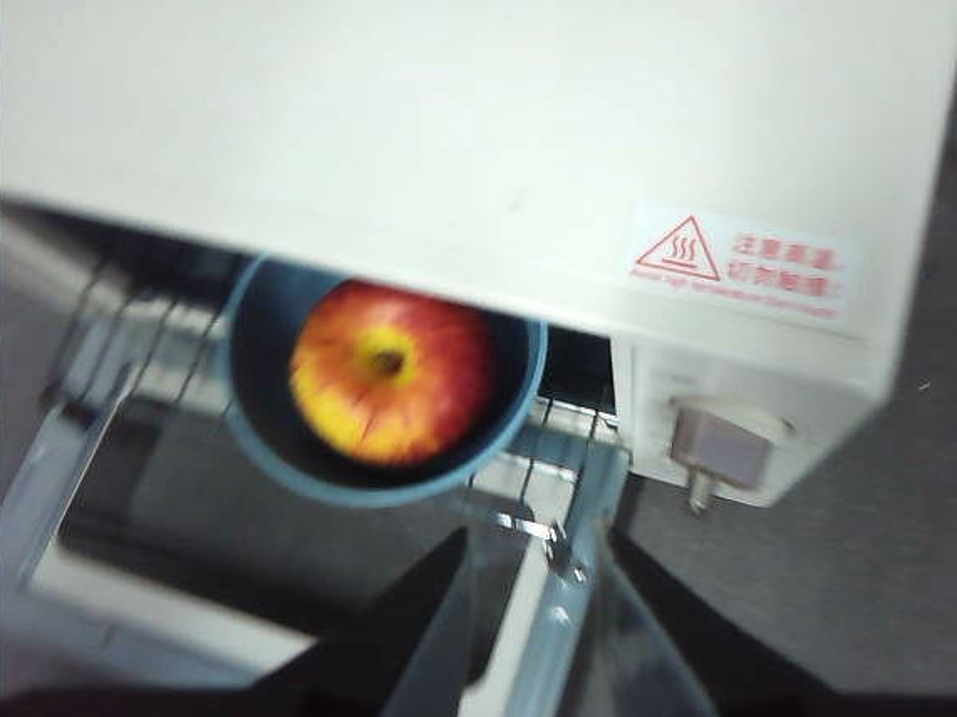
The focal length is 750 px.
To line up with the red warning label located at 738,263, the gripper must shift right.
The forward distance from the fingertips along the gripper's pointing direction to the red warning label located at 738,263 is 2.7 inches.
To point right at the red warning label located at 738,263, the image-frame shift for the gripper is up.
